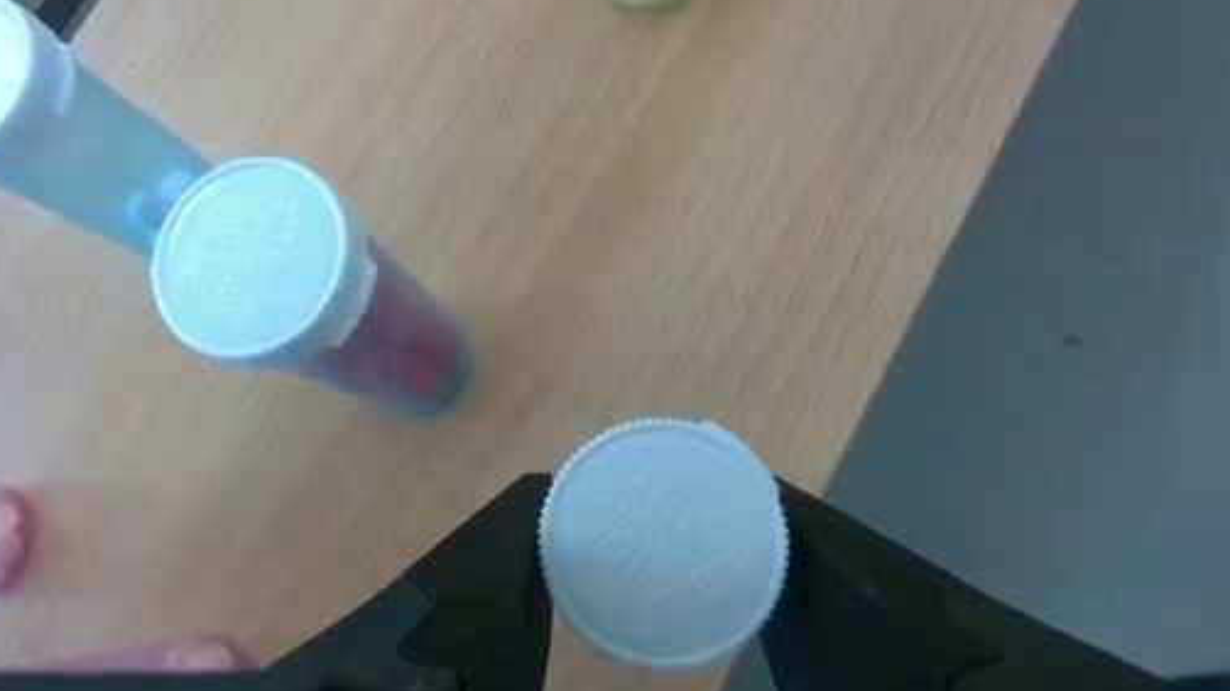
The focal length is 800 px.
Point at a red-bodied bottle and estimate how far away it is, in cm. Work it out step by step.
Location: (270, 278)
Opposite edges: (295, 371), (345, 207)
Apparent span = sqrt((345 - 295)^2 + (371 - 207)^2) = 171 px
Physical span: about 2.1 cm
Depth = focal length * physical span / apparent span = 800 * 2.1 / 171 = 9.8 cm
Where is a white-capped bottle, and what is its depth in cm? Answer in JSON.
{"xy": [662, 540], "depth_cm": 8.8}
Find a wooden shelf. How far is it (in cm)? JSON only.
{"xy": [819, 216], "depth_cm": 15.1}
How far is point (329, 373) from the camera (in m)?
0.11
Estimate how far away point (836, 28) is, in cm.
15.8
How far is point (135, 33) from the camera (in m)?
0.18
